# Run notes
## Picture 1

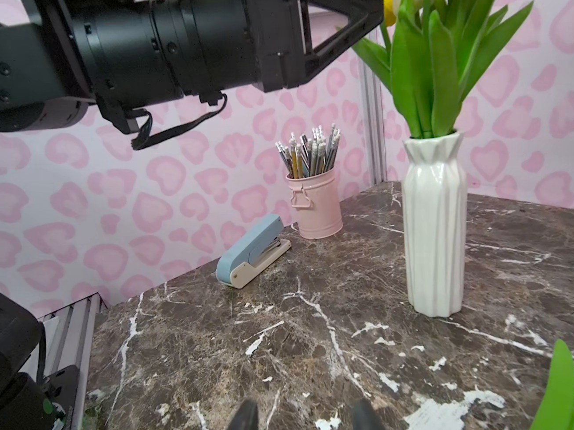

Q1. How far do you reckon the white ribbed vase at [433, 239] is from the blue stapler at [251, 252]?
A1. 29.1 cm

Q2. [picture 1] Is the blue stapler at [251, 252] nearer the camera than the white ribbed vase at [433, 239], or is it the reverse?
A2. The white ribbed vase

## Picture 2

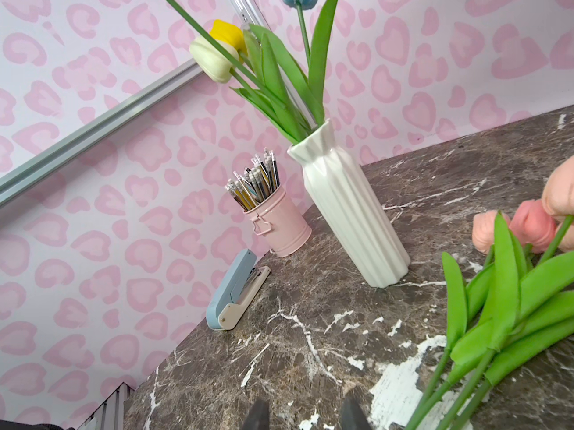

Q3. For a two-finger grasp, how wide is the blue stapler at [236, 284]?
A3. 6.3 cm

